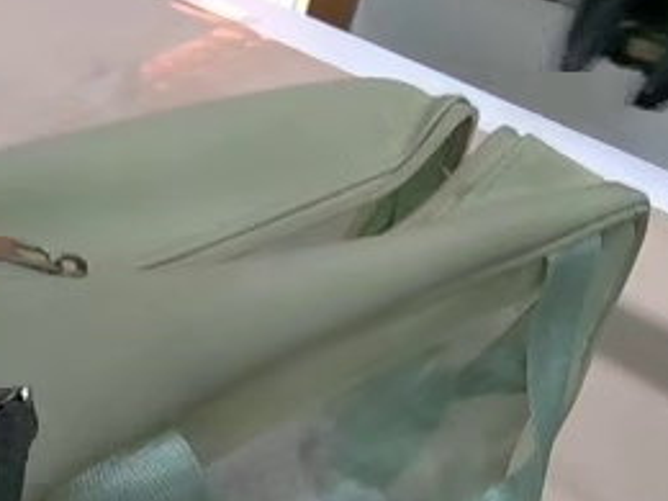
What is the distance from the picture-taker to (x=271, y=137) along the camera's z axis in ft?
0.784

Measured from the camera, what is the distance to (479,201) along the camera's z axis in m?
0.249

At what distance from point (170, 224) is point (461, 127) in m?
0.105

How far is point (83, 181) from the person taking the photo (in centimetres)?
19.6

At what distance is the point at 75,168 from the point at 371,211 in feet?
0.232

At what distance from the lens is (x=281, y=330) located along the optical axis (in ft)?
0.579

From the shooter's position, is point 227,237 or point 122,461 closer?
point 122,461

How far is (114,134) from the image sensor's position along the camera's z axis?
212 millimetres

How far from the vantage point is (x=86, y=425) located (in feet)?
0.480

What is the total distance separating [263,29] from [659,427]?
0.456 m

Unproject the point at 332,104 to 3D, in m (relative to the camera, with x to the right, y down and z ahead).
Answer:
(0.000, -0.037, 0.264)

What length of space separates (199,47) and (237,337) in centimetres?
56.6

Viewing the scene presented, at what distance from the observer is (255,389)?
0.576ft

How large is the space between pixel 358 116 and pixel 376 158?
0.055ft

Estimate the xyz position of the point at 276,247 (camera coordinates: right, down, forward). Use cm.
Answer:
(-1.2, 0.0, 20.6)

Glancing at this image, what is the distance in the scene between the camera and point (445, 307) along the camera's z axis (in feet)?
0.741

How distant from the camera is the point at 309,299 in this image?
18.4 cm

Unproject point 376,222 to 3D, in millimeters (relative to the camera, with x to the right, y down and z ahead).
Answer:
(10, -6, 236)

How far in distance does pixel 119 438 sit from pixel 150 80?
0.503 metres
